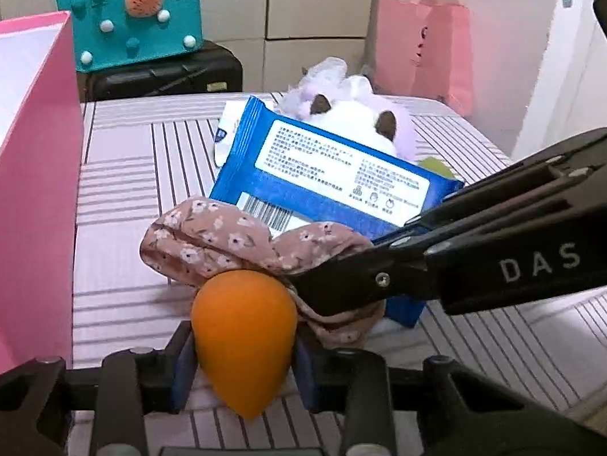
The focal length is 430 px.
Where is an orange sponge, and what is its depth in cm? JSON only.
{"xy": [243, 313], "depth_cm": 13.6}
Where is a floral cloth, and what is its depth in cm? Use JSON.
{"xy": [202, 238], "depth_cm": 16.4}
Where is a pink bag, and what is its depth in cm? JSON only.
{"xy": [424, 55], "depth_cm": 88.0}
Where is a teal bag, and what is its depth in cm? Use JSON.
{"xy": [135, 8], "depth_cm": 75.5}
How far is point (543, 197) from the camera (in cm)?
9.8
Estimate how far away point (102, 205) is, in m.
0.277
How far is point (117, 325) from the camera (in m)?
0.204
